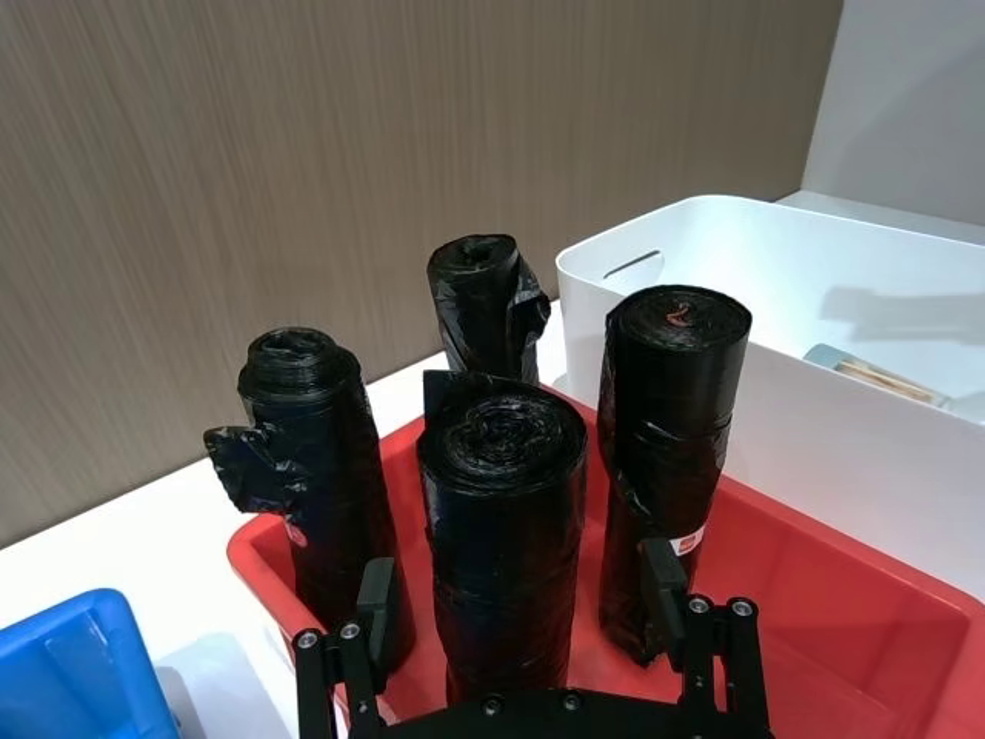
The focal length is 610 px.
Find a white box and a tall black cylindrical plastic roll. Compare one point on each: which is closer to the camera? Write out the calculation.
White box: at (870, 461), depth ≈ 26.0 cm
Tall black cylindrical plastic roll: at (500, 447), depth ≈ 14.9 cm
Depths: 14.9 < 26.0
Answer: tall black cylindrical plastic roll
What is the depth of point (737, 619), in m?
0.15
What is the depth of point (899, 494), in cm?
25.6
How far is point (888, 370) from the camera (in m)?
0.41
